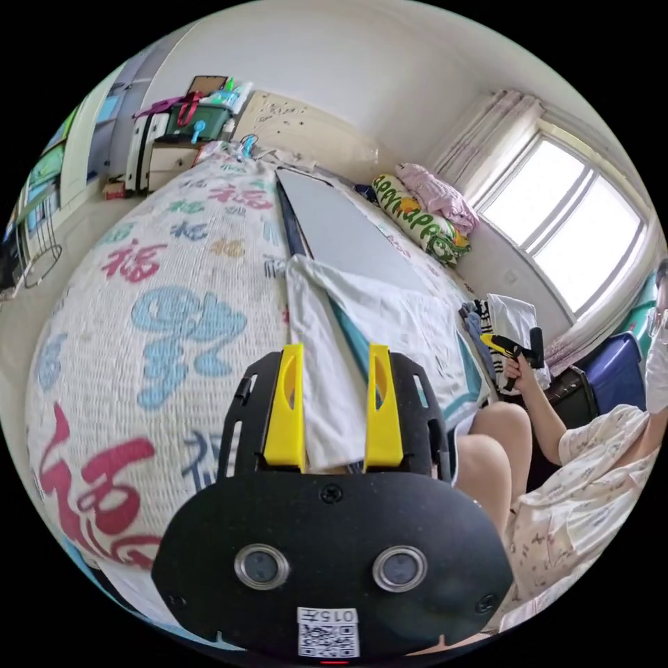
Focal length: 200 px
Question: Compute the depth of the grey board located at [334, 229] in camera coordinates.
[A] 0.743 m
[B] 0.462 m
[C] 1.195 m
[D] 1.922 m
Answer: [A]

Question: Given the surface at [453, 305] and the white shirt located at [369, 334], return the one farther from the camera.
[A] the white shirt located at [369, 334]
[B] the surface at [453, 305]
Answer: [B]

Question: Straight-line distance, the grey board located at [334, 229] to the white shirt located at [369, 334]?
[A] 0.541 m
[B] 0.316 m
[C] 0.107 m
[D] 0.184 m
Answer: [A]

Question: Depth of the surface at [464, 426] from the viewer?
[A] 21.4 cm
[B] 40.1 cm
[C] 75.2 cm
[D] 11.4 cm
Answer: [B]

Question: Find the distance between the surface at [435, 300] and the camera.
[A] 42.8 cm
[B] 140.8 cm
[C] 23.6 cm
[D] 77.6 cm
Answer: [D]

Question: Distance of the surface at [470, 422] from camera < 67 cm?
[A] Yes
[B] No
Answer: [A]

